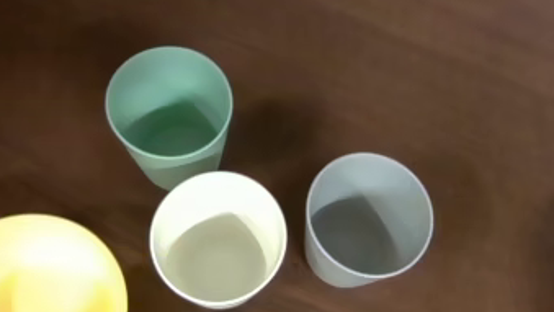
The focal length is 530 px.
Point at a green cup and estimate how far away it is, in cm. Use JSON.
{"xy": [170, 100], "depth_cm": 37.5}
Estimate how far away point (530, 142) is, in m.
0.44
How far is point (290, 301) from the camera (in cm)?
37.7
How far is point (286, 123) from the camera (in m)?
0.42
